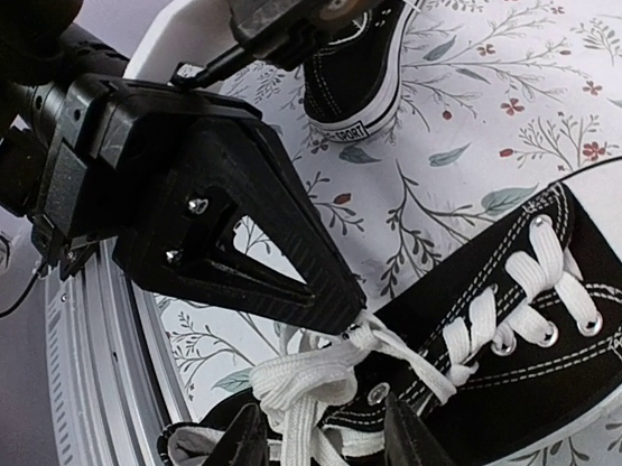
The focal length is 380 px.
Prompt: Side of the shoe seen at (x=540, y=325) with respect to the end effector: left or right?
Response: Right

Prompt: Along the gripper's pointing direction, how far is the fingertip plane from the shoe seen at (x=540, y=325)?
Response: Roughly 2.3 cm

